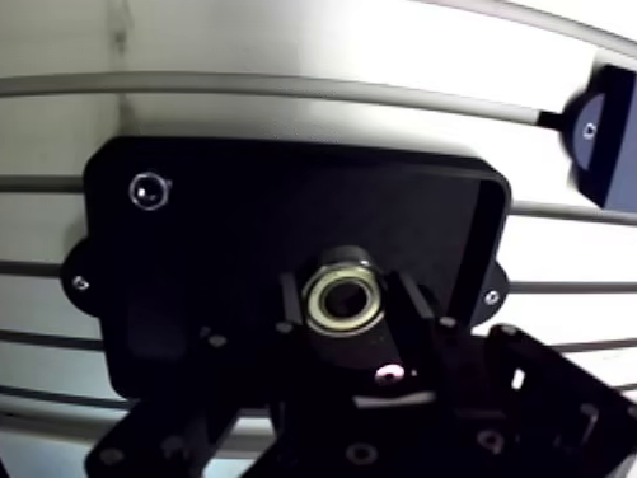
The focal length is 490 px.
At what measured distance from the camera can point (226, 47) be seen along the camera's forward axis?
7.68 inches

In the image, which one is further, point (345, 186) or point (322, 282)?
point (345, 186)

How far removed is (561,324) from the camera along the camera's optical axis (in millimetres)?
296

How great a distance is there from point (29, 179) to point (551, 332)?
32.6 cm

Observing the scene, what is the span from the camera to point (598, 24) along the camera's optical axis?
207 millimetres

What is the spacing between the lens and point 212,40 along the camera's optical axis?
19.3 centimetres

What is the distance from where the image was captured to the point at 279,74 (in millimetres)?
203

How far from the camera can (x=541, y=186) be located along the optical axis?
0.807ft

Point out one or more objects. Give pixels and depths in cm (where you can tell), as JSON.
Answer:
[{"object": "small silver ring bearing", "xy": [343, 295]}, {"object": "black flat tray", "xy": [230, 229], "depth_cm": 22.2}, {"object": "small round stud", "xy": [150, 191], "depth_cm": 20.6}]

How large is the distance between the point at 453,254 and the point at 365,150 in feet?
0.244

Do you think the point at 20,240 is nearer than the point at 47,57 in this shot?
No

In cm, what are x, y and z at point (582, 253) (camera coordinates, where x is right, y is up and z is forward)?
(16.5, -0.9, 27.1)

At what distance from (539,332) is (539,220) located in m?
0.084

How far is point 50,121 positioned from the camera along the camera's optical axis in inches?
7.77

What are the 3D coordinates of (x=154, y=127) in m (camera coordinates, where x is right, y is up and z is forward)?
(-0.073, 0.051, 0.207)

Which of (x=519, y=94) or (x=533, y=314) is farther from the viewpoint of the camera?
(x=533, y=314)

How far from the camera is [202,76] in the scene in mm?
205

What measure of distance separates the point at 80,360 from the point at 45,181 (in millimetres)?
113
